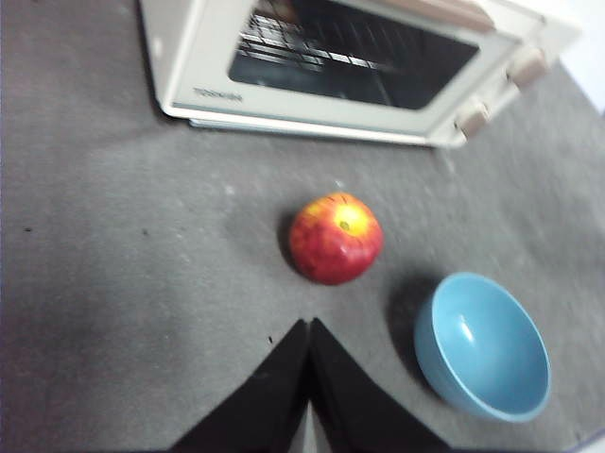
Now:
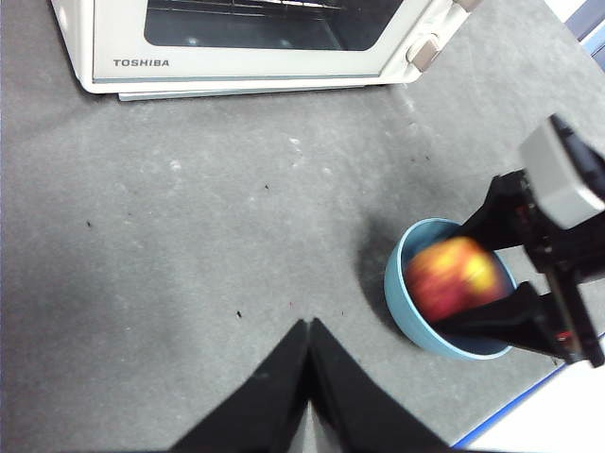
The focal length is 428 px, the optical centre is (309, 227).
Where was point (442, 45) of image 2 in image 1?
[491, 116]
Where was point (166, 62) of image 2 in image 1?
[239, 97]
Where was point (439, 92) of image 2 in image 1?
[478, 159]
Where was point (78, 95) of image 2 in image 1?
[153, 116]
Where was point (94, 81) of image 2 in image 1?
[173, 105]
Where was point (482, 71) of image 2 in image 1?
[521, 145]
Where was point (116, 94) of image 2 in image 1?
[188, 120]
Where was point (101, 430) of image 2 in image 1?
[127, 432]
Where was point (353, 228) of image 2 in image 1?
[386, 274]
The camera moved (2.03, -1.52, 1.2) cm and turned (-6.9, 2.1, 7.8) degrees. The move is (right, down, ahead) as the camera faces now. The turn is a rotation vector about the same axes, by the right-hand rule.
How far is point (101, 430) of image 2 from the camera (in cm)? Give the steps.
Match in image 1: (127, 432)
Lens distortion: small
With the camera's turn undone = (127, 432) rotated by (6.9, -2.1, -7.8) degrees = (143, 397)
Disparity in x = 143 - 101 = 42 px
Pixels from centre = 143 - 309 = -166 px
Depth = (focal length * move right - pixels from centre * move ahead) / disparity = (428 * 2.03 - (-166) * 1.2) / 42 = (868.84 - (-199.2)) / 42 = 1068.04 / 42 = 25.4 cm
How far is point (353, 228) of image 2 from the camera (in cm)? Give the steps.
Match in image 1: (386, 274)
Lens distortion: small
With the camera's turn undone = (386, 274) rotated by (6.9, -2.1, -7.8) degrees = (372, 213)
Disparity in x = 372 - 353 = 19 px
Pixels from centre = 372 - 309 = 63 px
Depth = (focal length * move right - pixels from centre * move ahead) / disparity = (428 * 2.03 - 63 * 1.2) / 19 = (868.84 - 75.6) / 19 = 793.24 / 19 = 41.7 cm
